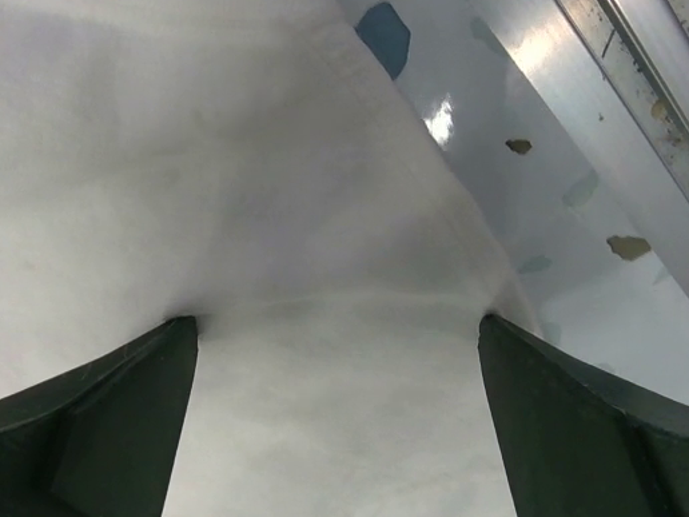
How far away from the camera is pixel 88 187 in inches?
5.13

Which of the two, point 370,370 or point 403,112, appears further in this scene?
point 370,370

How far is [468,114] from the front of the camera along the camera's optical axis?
0.122m

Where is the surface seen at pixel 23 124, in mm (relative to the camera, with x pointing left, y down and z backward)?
(75, -31, -122)

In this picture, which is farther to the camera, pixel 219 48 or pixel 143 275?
pixel 143 275

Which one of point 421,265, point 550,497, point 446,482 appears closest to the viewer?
point 550,497

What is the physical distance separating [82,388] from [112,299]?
0.061 m

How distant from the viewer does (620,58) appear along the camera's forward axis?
119 mm

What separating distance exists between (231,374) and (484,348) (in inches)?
3.03

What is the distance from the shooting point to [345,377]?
0.164m

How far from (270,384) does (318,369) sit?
0.017 meters

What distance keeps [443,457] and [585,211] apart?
10.0 centimetres

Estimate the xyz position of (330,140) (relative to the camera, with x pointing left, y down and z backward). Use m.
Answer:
(0.003, -0.028, -0.125)

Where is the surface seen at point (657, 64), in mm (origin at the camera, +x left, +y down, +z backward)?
(-73, -45, -122)

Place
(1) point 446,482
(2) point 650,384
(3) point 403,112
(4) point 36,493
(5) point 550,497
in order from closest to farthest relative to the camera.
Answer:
1. (4) point 36,493
2. (5) point 550,497
3. (3) point 403,112
4. (2) point 650,384
5. (1) point 446,482

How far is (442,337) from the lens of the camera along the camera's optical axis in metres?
0.155

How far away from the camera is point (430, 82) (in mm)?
118

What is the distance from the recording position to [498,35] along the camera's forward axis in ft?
0.373

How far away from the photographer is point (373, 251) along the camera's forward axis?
0.458 feet

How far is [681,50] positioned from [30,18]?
0.480 feet

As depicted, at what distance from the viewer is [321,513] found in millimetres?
202

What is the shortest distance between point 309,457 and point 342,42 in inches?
5.40

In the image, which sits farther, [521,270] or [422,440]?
[422,440]
